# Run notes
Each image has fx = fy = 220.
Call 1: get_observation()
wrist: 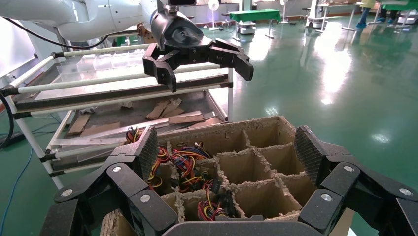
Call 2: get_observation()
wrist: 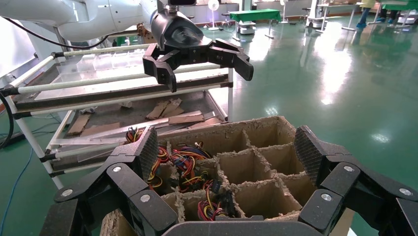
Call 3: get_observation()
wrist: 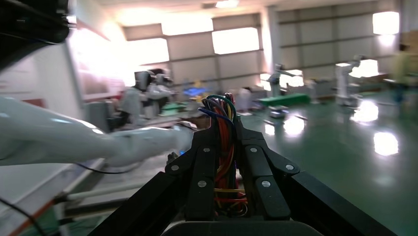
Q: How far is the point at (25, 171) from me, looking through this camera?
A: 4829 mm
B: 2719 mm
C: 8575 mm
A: B
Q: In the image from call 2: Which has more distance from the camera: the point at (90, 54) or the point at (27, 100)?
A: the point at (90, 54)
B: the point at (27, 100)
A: A
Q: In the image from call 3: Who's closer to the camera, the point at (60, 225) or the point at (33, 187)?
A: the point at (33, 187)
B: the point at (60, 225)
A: B
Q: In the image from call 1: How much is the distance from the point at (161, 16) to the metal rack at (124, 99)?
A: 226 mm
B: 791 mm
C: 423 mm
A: B
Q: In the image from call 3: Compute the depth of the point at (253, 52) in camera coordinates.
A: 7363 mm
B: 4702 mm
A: A
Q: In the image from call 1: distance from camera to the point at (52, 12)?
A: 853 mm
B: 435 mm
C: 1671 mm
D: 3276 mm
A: B
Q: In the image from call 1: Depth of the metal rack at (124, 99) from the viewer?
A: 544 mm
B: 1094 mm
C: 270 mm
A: B
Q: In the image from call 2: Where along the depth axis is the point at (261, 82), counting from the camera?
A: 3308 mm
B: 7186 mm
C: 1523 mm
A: A
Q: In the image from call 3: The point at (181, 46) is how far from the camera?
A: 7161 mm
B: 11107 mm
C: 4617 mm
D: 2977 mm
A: A
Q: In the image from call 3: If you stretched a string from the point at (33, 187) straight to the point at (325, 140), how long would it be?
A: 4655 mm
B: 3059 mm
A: A
